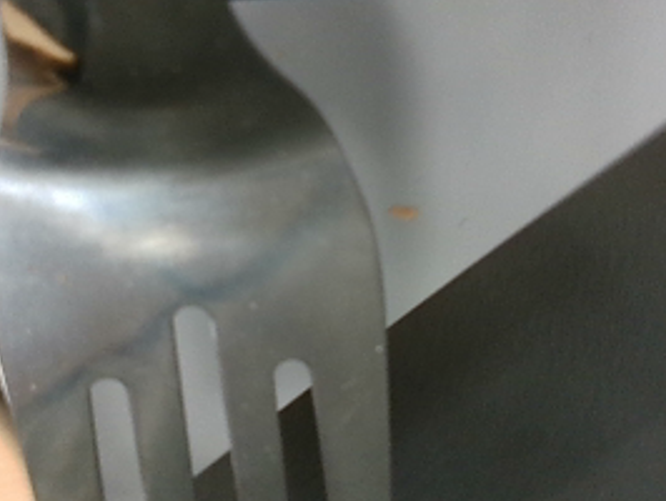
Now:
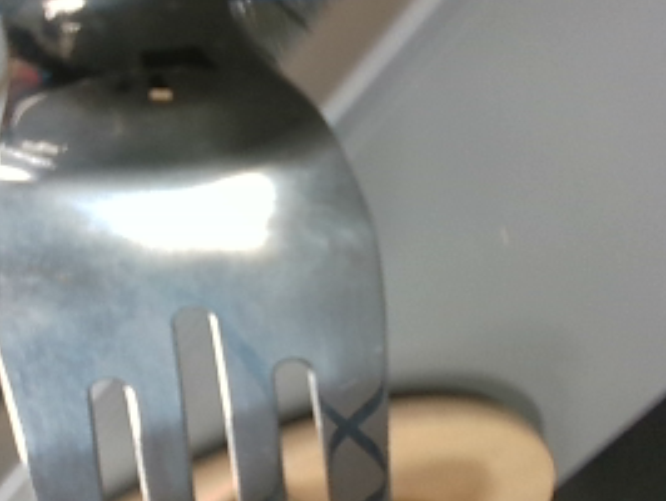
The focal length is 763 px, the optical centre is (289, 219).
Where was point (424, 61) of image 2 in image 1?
out of view
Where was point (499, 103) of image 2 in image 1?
out of view
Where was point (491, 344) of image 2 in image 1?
out of view
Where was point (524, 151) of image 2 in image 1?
out of view
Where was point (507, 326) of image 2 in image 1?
out of view
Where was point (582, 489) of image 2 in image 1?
out of view
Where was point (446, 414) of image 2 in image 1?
out of view
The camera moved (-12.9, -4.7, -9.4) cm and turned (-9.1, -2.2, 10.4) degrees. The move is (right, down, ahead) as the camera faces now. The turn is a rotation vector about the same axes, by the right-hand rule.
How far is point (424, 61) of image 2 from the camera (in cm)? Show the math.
Match in image 1: out of view, so can't triangulate
Depth ≈ 18.1 cm
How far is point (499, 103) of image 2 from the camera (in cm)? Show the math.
Match in image 1: out of view, so can't triangulate
Depth ≈ 19.2 cm
